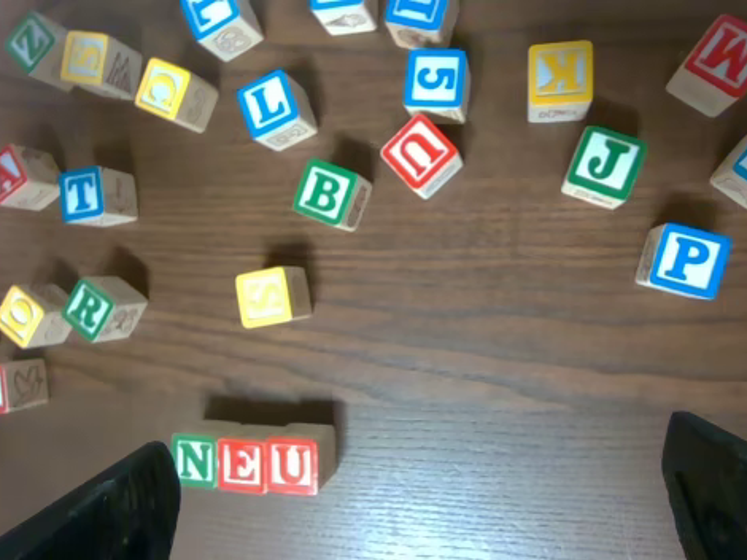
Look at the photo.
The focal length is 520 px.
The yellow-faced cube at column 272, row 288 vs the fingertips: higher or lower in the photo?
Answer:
Higher
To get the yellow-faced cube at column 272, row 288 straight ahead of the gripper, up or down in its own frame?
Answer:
Down
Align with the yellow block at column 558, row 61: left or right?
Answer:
Right
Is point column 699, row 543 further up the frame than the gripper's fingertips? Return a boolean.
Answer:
False
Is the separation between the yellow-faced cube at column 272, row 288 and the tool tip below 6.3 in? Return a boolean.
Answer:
False
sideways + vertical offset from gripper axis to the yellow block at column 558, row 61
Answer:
Right: 7 cm, up: 7 cm
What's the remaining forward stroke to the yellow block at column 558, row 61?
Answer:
20 cm
